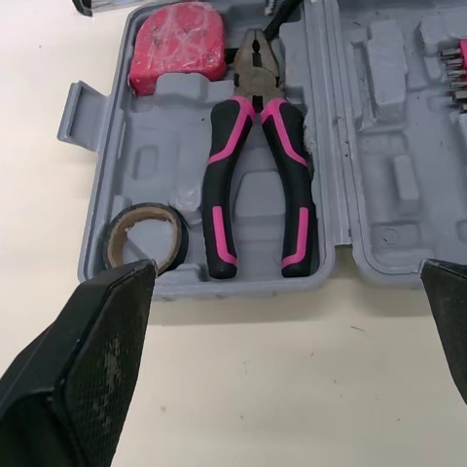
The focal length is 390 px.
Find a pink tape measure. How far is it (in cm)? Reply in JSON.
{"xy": [178, 43], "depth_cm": 23.3}
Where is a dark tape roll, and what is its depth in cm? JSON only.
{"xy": [146, 238], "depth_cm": 19.1}
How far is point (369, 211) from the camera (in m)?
0.178
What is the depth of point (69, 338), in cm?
6.1
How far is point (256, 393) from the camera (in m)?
0.163
